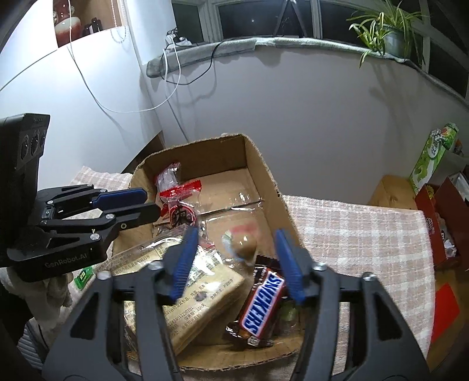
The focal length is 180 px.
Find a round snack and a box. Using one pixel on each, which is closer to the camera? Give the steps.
Round snack: pixel (243, 243), depth ~ 17.4 cm
Box: pixel (230, 167), depth ~ 27.8 cm
Depths: 17.4 < 27.8
Answer: round snack
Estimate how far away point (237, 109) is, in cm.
55.9
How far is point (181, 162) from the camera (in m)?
0.259
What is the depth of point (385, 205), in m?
0.474
